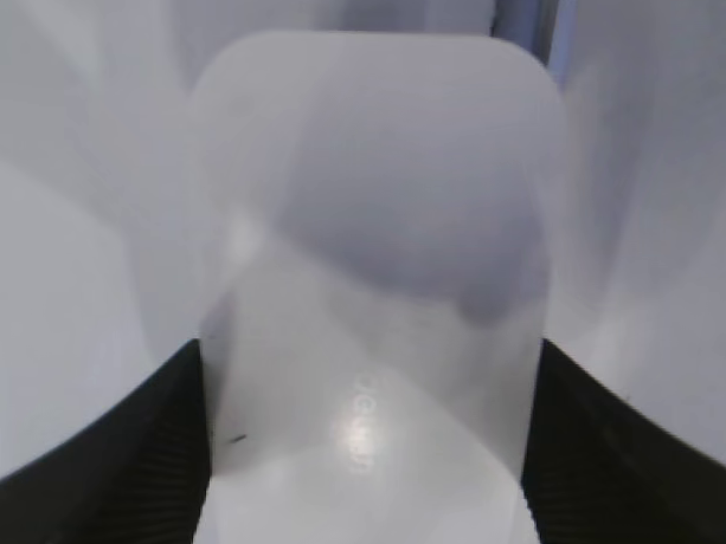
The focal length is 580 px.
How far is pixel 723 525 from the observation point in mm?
61

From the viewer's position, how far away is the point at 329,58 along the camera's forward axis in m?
0.089

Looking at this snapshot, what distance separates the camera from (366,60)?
0.089 metres

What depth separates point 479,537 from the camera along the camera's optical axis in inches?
4.64

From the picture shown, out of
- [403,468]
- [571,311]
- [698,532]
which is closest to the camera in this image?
[698,532]

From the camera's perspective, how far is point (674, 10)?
14.5cm

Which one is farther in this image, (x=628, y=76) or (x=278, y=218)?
(x=628, y=76)

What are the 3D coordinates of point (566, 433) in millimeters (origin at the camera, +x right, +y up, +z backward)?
(32, -25, -92)

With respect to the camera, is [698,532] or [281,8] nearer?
[698,532]

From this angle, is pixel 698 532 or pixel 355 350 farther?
pixel 355 350

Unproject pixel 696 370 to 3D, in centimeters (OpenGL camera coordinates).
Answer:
(11.8, -3.5, -20.6)

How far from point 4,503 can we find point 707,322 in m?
0.203

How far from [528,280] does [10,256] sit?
139 millimetres

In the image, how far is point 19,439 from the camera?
0.188 metres

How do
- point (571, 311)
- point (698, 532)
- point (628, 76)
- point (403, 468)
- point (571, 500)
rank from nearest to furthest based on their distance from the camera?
point (698, 532) → point (571, 500) → point (403, 468) → point (628, 76) → point (571, 311)

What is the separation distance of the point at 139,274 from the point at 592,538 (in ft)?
0.429

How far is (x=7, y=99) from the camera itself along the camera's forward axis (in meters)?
0.141

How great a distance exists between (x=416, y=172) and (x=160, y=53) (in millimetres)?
80

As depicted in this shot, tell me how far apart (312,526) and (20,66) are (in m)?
0.123

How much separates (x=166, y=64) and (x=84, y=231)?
51 millimetres

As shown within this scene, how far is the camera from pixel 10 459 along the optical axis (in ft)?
0.625

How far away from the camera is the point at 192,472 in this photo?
0.337 ft

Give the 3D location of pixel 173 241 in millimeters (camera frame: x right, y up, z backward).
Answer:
(-52, 8, -161)
